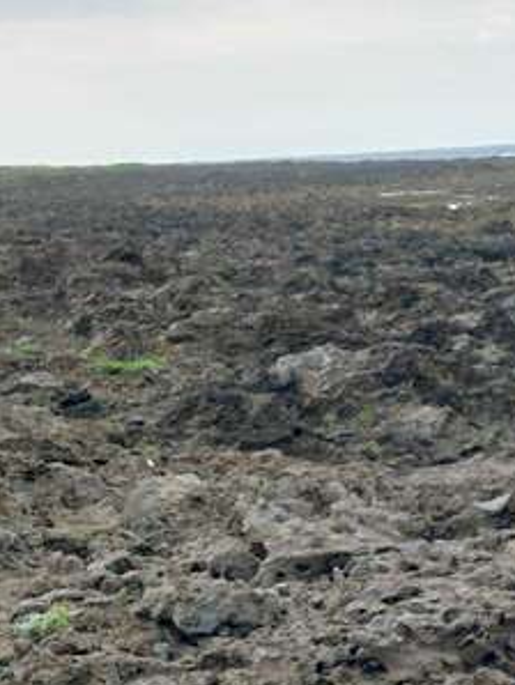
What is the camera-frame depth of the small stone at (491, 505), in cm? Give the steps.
Edge pixels: (475, 508), (512, 495)
Real size across the line of sight ≈ 28.3 cm
Apparent size = sqrt((512 - 475)^2 + (508 - 495)^2) = 39 px
Focal length ≈ 1520 px
Depth = focal length * real size / apparent size = 1520 * 28.3 / 39 = 1103.0 cm
